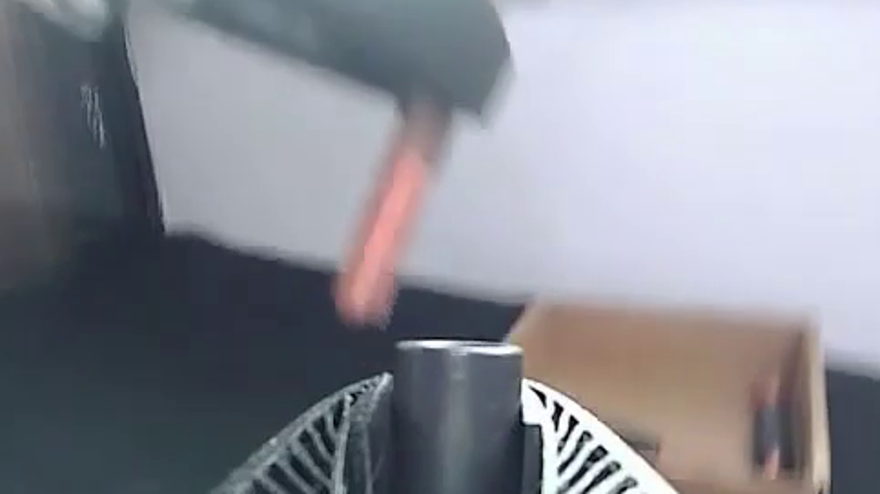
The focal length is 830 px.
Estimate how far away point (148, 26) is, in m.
0.72
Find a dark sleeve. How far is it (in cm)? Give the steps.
Pixel: (454, 467)
Edges: (393, 477), (521, 475)
Span in the image = sqrt((521 - 393)^2 + (477 - 475)^2) = 128 px
Physical span: about 1.9 cm
Distance = focal length * physical span / span in the image = 830 * 1.9 / 128 = 12.3 cm
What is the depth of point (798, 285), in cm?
47.5
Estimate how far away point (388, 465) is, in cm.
12.3
